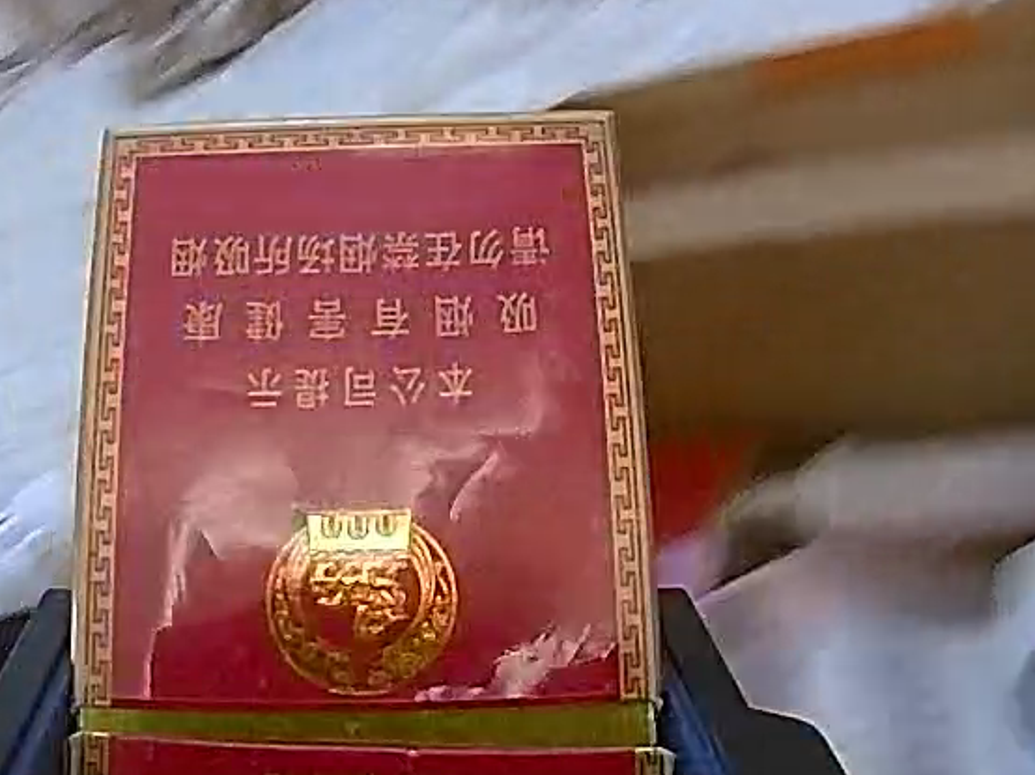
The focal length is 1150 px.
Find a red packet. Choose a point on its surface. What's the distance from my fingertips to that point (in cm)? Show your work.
Where the fingertips would meet: pixel (363, 640), depth: about 12.9 cm
Red packet: pixel (367, 520), depth: about 10.0 cm
Ahead = object depth - fingertip depth = 10.0 - 12.9 = -2.9 cm
Right of the fingertips: about 0.0 cm
Down from the fingertips: about -1.9 cm
Total distance = sqrt(ahead^2 + right^2 + down^2) = sqrt((-2.9)^2 + 0.0^2 + (-1.9)^2) = 3.5 cm
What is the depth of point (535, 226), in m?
0.11
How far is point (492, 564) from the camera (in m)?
0.10
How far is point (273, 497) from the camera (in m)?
0.10
